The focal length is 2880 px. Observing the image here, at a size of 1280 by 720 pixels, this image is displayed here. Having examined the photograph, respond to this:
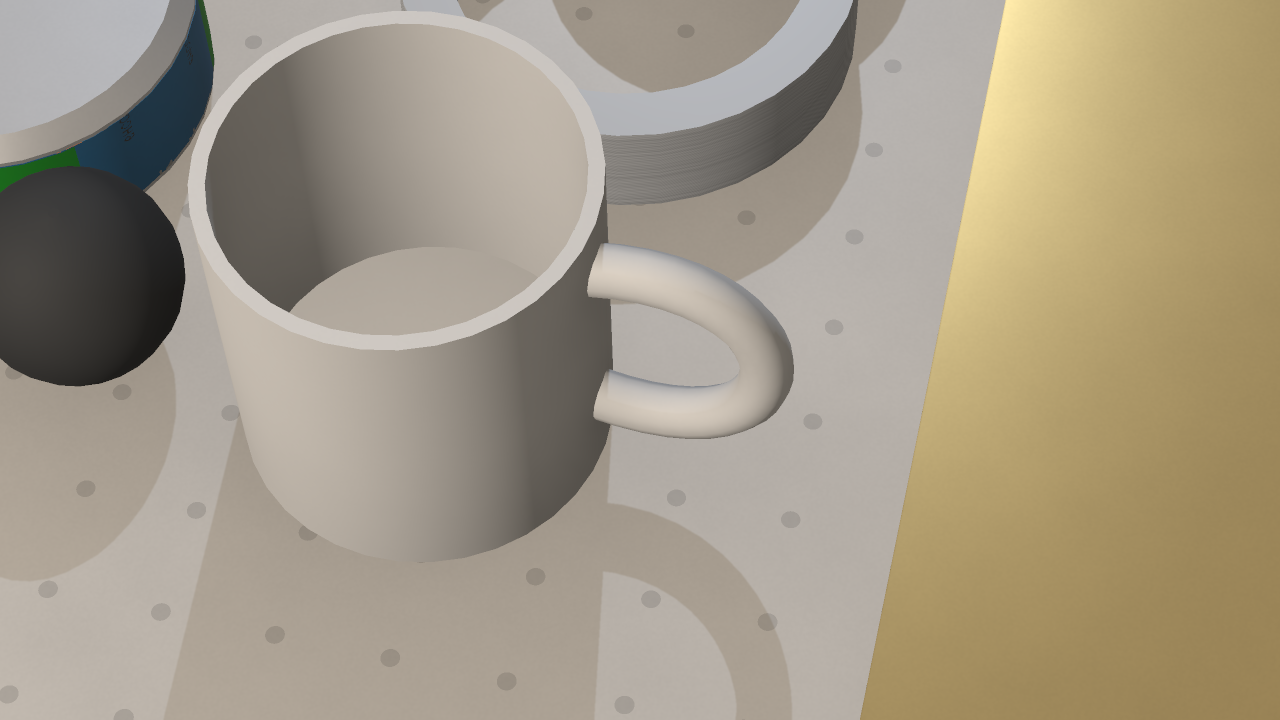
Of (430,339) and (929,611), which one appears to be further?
(929,611)

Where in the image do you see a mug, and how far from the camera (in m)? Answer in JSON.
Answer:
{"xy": [427, 234], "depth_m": 0.581}

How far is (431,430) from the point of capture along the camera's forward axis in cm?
51.0

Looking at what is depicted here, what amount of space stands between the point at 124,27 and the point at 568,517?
134 mm

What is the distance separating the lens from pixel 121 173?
1.911ft

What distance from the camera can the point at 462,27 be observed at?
523 mm

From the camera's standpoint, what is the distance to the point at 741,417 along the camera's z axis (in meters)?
0.53

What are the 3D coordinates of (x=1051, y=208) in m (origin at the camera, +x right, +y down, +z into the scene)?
(0.085, -0.031, 0.593)

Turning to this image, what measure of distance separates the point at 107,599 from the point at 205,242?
8.6cm

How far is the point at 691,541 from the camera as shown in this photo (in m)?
0.55

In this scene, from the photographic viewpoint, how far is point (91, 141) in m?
0.57

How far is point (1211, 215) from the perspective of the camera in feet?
1.94

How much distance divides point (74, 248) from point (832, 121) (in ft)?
0.54

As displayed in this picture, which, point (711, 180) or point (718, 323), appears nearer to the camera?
point (718, 323)

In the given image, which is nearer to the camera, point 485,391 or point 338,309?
point 485,391

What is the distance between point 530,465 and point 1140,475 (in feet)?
0.40

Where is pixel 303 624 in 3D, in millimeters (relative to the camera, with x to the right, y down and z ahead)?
(-64, 50, 544)

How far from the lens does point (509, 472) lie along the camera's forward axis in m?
0.53
